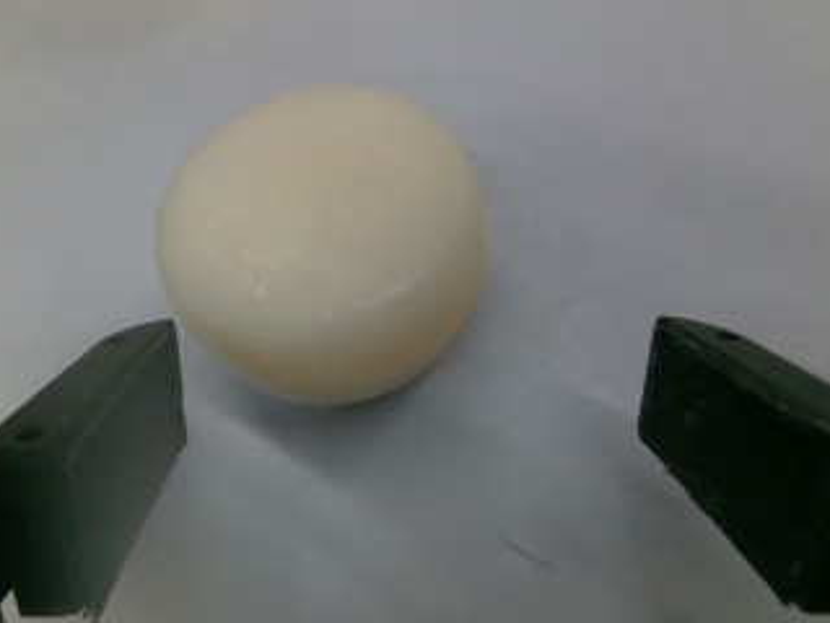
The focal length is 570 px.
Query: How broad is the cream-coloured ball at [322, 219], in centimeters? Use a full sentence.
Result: Side to side, the width of the cream-coloured ball at [322, 219] is about 6cm.
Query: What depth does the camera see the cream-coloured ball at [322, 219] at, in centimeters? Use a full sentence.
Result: From the lens, the cream-coloured ball at [322, 219] is about 11cm away.
